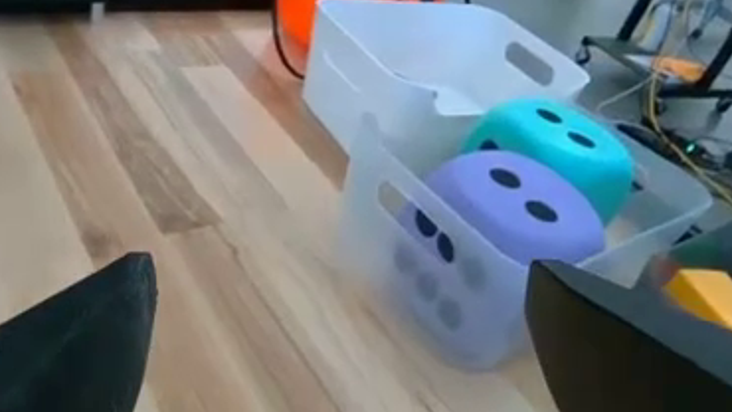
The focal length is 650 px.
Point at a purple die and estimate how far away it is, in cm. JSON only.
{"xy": [523, 208], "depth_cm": 31.9}
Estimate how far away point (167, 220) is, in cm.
37.8
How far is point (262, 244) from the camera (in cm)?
38.0
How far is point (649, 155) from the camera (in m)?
0.425
